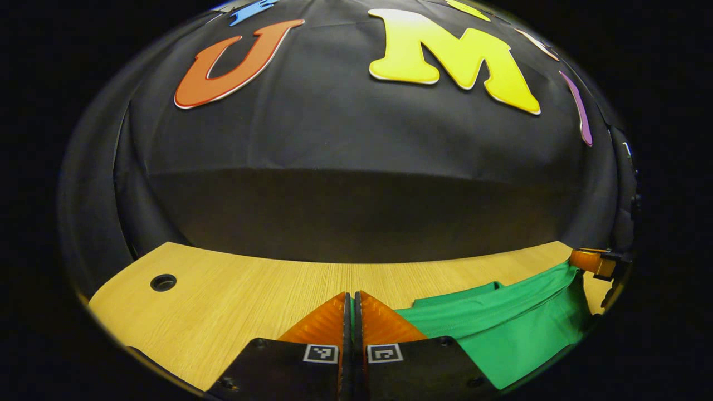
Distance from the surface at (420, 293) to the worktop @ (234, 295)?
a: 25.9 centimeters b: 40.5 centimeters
a
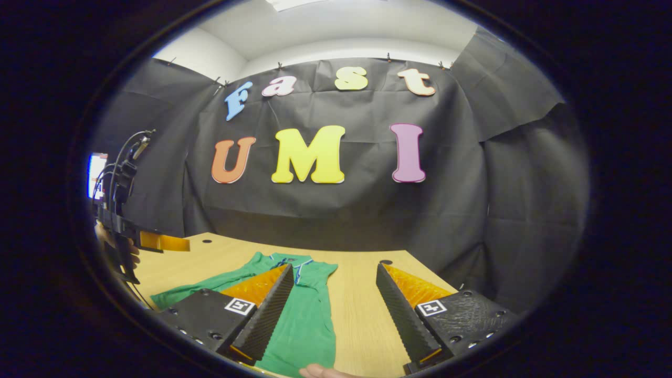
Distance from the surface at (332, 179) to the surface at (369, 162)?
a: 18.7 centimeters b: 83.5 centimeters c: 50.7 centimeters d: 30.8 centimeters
a
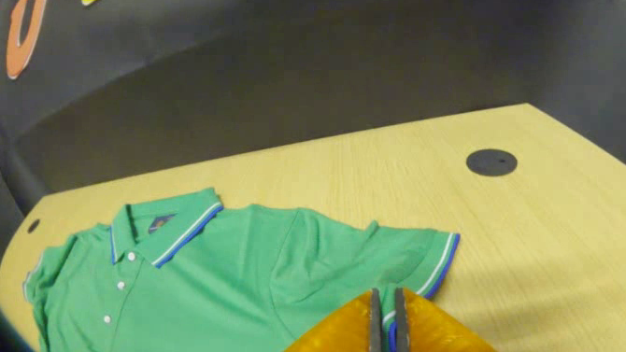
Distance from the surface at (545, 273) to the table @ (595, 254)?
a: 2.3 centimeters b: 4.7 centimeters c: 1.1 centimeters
b
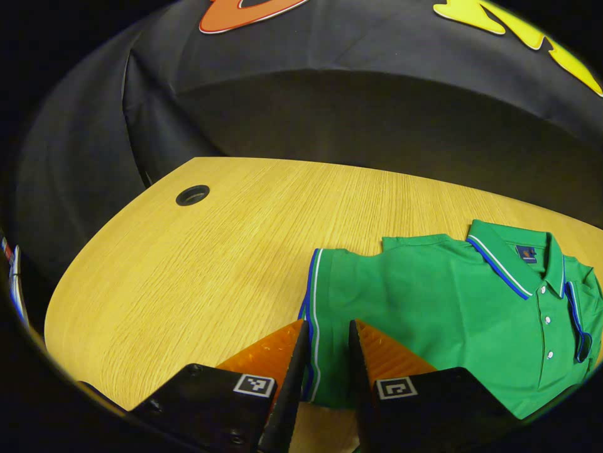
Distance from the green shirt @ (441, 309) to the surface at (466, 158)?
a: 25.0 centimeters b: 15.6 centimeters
a
